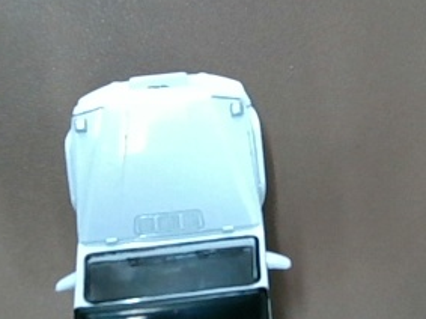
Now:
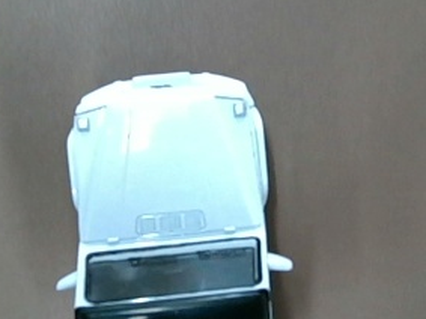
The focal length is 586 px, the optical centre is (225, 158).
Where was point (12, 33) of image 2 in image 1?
[9, 213]
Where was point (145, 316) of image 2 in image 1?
moved
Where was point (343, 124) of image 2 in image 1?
[337, 272]
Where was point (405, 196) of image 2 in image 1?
out of view
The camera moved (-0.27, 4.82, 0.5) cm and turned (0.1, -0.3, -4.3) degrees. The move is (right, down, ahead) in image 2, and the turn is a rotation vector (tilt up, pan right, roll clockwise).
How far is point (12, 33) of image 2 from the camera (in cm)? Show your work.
Same point in image 1: (9, 213)
Lens distortion: small
Without the rotation = (9, 213) rotated by (-0.1, 0.3, 4.3) degrees = (9, 198)
Disparity in y = 198 - 33 = 165 px
Pixels from centre = 198 - 158 = 40 px
Depth = (focal length * move down - pixels from centre * move ahead) / disparity = (586 * 4.82 - 40 * 0.5) / 165 = (2824.52 - 20) / 165 = 2804.52 / 165 = 17.0 cm
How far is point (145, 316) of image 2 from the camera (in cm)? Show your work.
Same point in image 1: it moved, so can't triangulate
Depth ≈ 13.2 cm
